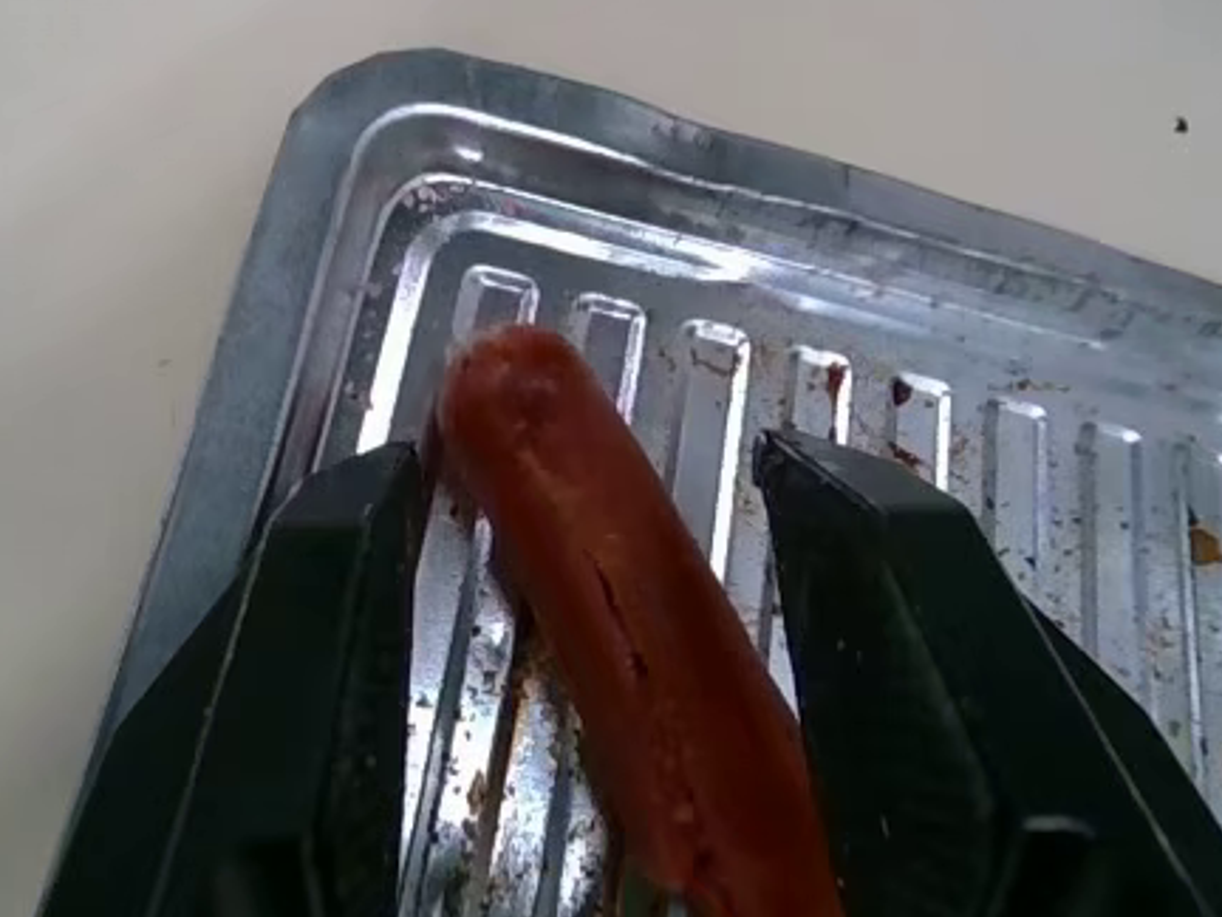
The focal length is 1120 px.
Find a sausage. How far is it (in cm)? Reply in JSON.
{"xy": [700, 768], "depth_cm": 10.2}
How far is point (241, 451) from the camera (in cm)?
11.0
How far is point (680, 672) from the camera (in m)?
0.101
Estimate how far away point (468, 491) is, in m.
0.121
